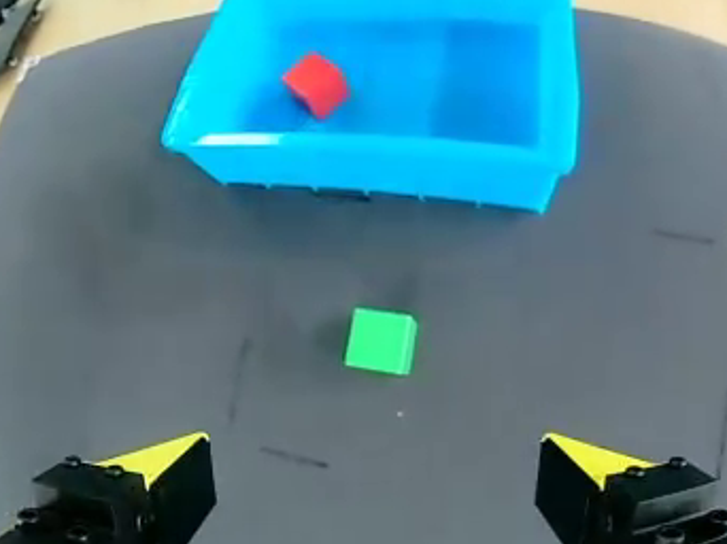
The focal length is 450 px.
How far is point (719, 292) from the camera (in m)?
0.221
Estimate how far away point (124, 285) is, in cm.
30.0
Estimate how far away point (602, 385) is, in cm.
22.6
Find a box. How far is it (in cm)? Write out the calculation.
Pixel: (381, 341)
Endpoints: (347, 335), (416, 347)
Apparent size = sqrt((416 - 347)^2 + (347 - 335)^2) = 70 px
Real size: about 3.6 cm
Distance from the camera = focal length * real size / apparent size = 450 * 3.6 / 70 = 23.1 cm
